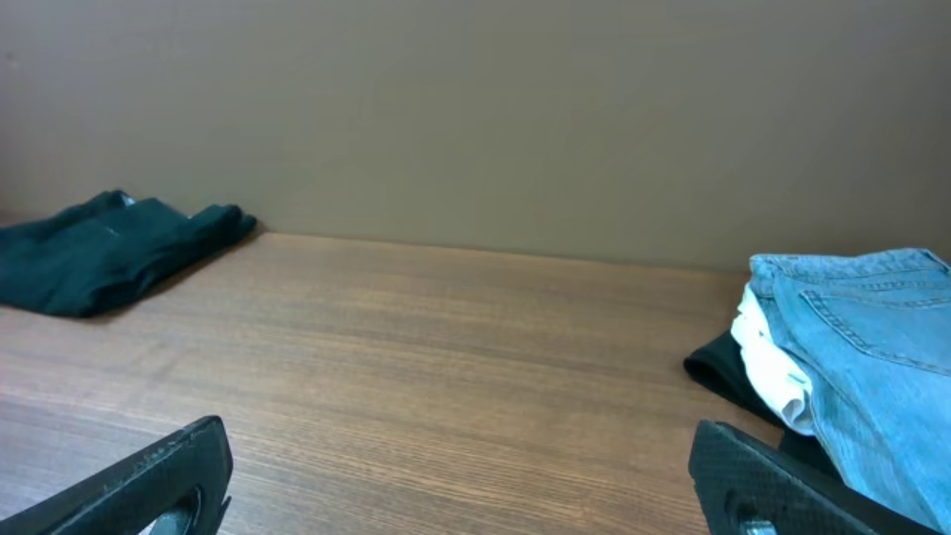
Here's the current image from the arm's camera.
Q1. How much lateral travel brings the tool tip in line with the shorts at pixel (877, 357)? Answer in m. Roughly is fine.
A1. 0.31 metres to the right

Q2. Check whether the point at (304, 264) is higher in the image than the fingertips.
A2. yes

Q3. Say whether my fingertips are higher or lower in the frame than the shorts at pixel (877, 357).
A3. lower

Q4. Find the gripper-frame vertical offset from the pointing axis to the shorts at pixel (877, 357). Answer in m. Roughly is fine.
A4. 0.14 metres down

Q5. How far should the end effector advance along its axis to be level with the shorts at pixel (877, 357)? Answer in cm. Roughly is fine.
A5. 23 centimetres

